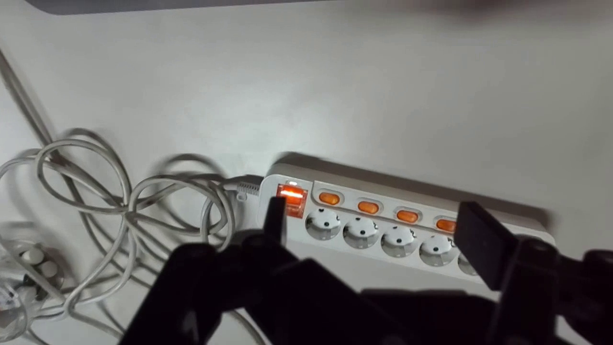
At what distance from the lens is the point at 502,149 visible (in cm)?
36.9

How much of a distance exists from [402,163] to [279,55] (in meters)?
0.17

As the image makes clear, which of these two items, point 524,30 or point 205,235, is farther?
point 205,235

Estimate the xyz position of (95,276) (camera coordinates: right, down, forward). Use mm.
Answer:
(-272, 131, 448)

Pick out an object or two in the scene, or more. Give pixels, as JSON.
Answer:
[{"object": "see-through container", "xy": [28, 282]}]

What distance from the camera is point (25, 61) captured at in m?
0.39

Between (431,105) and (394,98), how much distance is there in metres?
0.04

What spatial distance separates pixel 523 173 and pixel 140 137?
43.0 centimetres

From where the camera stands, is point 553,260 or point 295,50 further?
point 295,50

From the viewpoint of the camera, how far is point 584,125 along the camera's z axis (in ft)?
1.15

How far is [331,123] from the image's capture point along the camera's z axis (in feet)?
1.24

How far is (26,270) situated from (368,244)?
43.6cm

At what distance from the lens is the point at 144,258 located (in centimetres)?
47.0

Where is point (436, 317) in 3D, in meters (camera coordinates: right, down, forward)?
(0.032, 0.036, 0.087)

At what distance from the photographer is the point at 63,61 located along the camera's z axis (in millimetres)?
388

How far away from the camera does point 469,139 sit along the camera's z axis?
369 mm

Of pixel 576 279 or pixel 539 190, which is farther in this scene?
pixel 539 190

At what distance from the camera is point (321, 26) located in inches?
13.56
